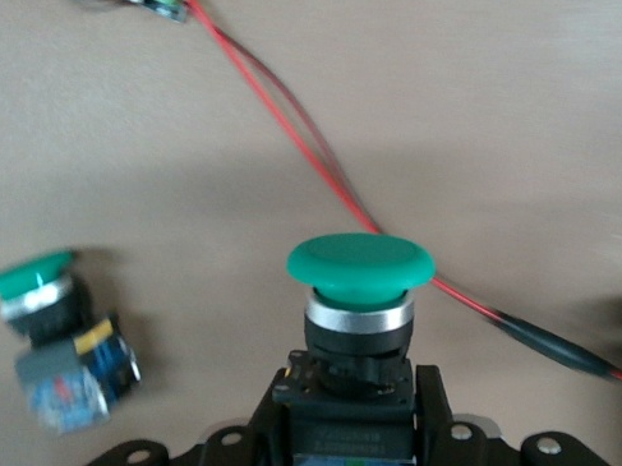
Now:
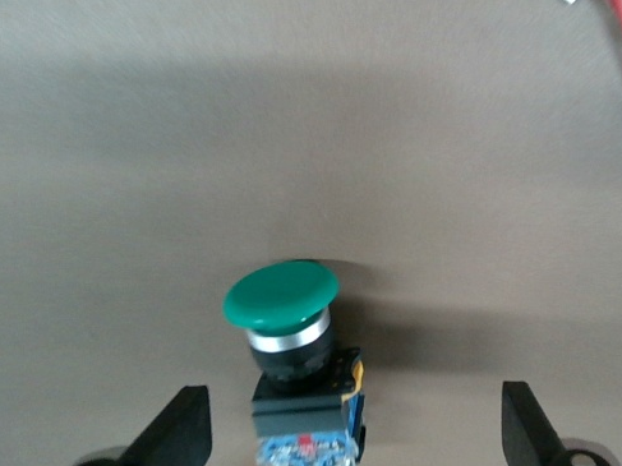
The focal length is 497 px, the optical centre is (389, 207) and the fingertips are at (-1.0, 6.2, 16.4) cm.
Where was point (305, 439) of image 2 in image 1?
[59, 384]
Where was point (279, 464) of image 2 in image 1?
[46, 409]
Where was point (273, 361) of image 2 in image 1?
[19, 323]
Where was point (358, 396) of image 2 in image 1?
[116, 350]
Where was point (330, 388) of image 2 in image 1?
[67, 340]
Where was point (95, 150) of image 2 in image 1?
out of view
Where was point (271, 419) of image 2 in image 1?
[29, 368]
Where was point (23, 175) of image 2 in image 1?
out of view
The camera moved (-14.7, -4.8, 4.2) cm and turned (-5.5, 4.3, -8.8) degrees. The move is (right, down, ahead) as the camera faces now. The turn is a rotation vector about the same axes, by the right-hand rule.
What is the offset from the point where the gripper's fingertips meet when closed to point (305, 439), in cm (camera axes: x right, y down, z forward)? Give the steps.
Match in image 1: (59, 384)
Lens distortion: small
Without the rotation = (59, 384) rotated by (5.5, -4.3, 8.8) degrees = (-9, 284)
Disparity in x = -9 - 305 = -314 px
Pixels from centre = -9 - 389 = -398 px
Depth = (focal length * move right - pixels from centre * move ahead) / disparity = (497 * (-14.7) - (-398) * 4.2) / (-314) = (-7305.9 - (-1671.6)) / (-314) = -5634.3 / (-314) = 17.9 cm
Right of the camera = (x - centre x) * depth / focal length = (305 - 389) * 17.9 / 497 = -3.0 cm
Down from the camera = (y - centre y) * depth / focal length = (439 - 207) * 17.9 / 497 = 8.4 cm
From the fingertips = (right, down, depth) - fingertips = (-3.0, 8.4, 17.9) - (-1.0, 6.2, 16.4) = (-2.0, 2.2, 1.5) cm
If I closed now, would that point be between the fingertips? no
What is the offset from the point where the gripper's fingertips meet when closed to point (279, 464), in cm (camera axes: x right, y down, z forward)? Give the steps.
Match in image 1: (46, 409)
Lens distortion: small
Without the rotation = (46, 409) rotated by (5.5, -4.3, 8.8) degrees = (-25, 307)
Disparity in x = -25 - 279 = -304 px
Pixels from centre = -25 - 389 = -414 px
Depth = (focal length * move right - pixels from centre * move ahead) / disparity = (497 * (-14.7) - (-414) * 4.2) / (-304) = (-7305.9 - (-1738.8)) / (-304) = -5567.1 / (-304) = 18.3 cm
Right of the camera = (x - centre x) * depth / focal length = (279 - 389) * 18.3 / 497 = -4.1 cm
Down from the camera = (y - centre y) * depth / focal length = (464 - 207) * 18.3 / 497 = 9.5 cm
From the fingertips = (right, down, depth) - fingertips = (-4.1, 9.5, 18.3) - (-1.0, 6.2, 16.4) = (-3.1, 3.3, 1.9) cm
If I closed now, would that point be between the fingertips? no
